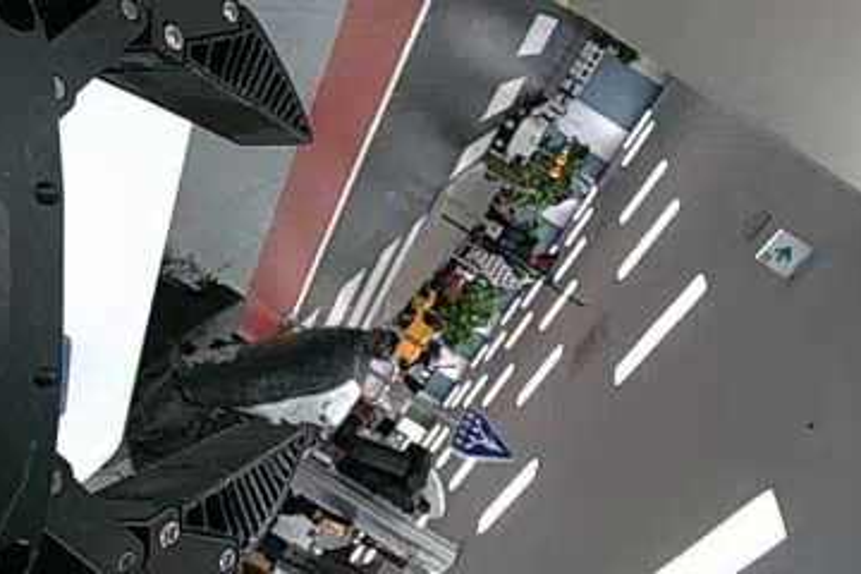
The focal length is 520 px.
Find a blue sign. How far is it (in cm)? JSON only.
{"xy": [477, 438], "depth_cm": 382.4}
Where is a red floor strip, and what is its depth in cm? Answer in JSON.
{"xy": [336, 144], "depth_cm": 298.4}
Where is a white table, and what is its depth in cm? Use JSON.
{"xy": [118, 240], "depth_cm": 51.1}
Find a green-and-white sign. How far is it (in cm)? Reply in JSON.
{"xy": [783, 254], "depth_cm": 303.8}
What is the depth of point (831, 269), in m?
2.788
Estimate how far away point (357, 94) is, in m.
2.843
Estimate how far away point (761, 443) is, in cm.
252.5
